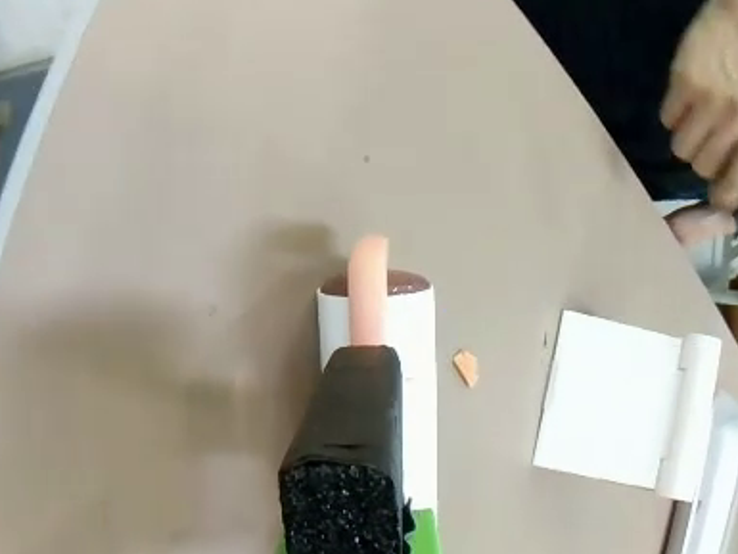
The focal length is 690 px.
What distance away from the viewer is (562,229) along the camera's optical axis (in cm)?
43.3

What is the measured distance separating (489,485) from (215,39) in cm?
28.0

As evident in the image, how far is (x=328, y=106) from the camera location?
0.265 metres

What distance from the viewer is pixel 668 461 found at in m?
0.408

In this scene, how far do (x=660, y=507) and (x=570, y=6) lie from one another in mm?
553

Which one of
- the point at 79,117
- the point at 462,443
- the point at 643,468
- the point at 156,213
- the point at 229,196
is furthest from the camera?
the point at 643,468

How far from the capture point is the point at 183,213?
0.711 feet

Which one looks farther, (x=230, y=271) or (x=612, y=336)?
(x=612, y=336)

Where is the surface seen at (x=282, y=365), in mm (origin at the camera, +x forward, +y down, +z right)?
(253, 32, -32)

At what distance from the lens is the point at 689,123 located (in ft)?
1.539

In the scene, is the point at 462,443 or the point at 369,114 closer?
the point at 369,114

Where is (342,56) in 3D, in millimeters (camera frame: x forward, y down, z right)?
(270, -89, -10)

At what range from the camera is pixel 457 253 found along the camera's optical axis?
1.112 ft

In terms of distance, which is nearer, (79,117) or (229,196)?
(79,117)

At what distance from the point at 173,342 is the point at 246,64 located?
0.326ft

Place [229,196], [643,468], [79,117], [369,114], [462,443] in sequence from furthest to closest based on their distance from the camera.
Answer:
[643,468], [462,443], [369,114], [229,196], [79,117]

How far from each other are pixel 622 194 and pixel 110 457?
440 mm

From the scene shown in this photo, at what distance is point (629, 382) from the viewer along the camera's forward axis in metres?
0.425

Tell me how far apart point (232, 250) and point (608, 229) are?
1.143 feet

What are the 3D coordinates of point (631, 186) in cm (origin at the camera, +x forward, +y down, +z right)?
(53.9, -7.8, 21.4)

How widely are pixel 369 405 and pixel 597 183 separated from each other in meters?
0.400

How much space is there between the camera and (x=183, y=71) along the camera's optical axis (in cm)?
21.4

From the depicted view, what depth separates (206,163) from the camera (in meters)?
0.223
